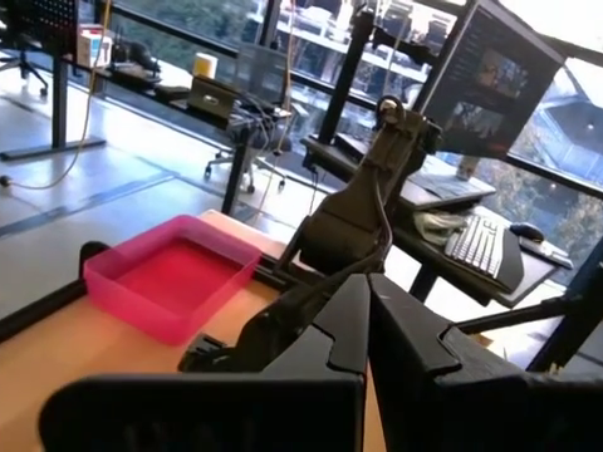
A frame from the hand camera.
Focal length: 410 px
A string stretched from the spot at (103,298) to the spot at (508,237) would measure 110.9cm.
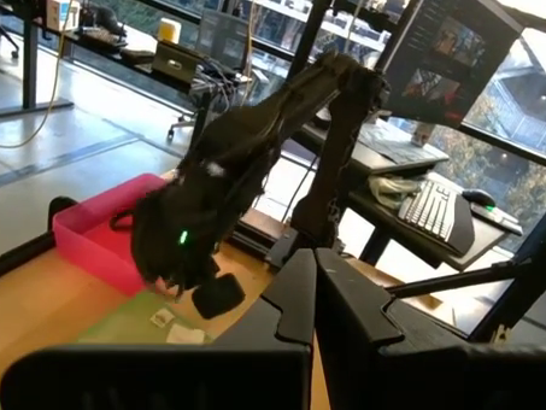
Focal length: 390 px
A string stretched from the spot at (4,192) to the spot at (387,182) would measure 197.8cm.
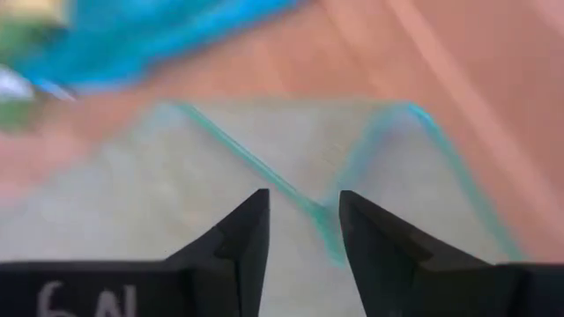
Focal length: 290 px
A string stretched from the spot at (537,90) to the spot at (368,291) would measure 14.5cm.
